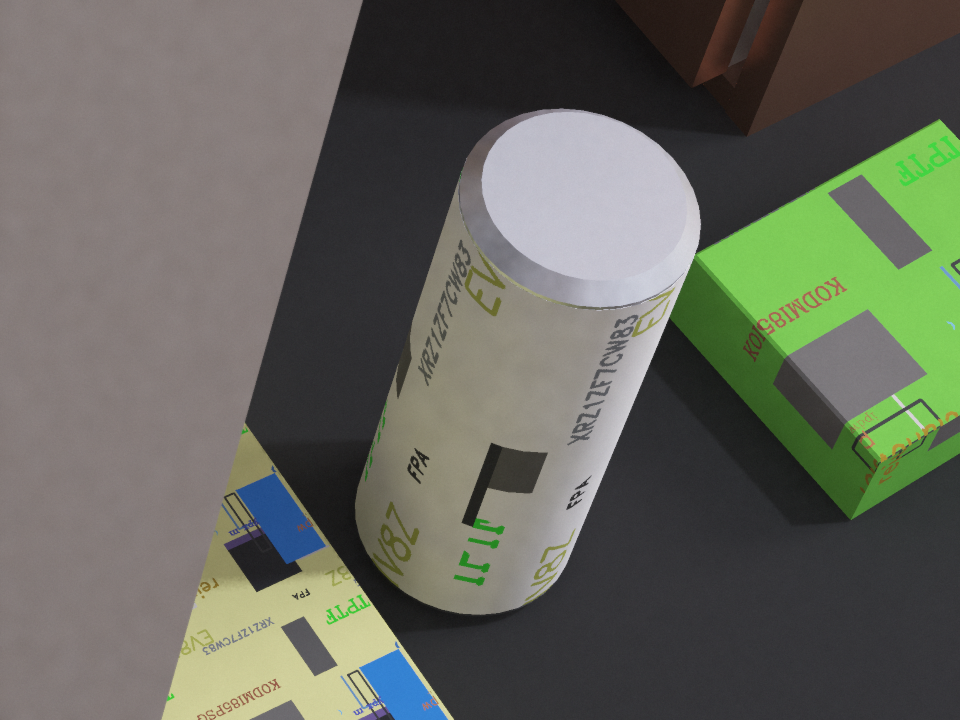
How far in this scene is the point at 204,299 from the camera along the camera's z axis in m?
0.46

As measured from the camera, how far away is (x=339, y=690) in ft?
2.95

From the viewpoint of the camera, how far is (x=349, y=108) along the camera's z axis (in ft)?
3.39

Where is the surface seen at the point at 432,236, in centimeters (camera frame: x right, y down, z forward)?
(-1.2, -3.1, 101.6)

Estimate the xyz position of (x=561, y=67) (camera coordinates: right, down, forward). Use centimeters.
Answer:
(2.1, -7.7, 105.6)

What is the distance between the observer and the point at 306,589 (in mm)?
912

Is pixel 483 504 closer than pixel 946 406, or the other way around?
pixel 483 504

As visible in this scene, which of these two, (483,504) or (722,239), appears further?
(722,239)

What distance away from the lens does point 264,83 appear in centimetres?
43.0

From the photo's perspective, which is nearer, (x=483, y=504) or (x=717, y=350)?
(x=483, y=504)

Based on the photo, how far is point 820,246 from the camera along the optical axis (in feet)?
3.29

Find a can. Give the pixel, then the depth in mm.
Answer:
[524,358], 864 mm

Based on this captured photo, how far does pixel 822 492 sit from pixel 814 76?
0.12m

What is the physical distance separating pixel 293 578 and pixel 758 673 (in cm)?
12.1

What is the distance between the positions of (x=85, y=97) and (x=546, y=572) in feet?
1.77

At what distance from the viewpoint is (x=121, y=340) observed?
45.9cm

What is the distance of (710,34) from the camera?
1029 mm

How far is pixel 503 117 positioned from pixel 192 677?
0.697 ft
